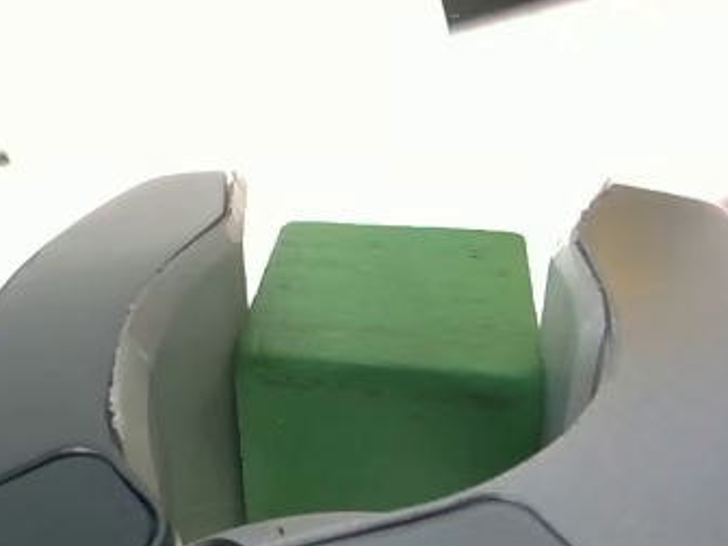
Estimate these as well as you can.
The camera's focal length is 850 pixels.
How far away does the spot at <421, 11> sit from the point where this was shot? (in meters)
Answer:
0.264 m.
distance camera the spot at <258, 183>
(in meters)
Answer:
0.295 m.
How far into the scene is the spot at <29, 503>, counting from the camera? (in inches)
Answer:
2.7 in.
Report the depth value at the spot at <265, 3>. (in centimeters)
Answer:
26.5 cm.
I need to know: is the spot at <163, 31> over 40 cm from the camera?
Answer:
No.
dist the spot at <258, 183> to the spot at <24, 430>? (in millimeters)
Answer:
226 mm.
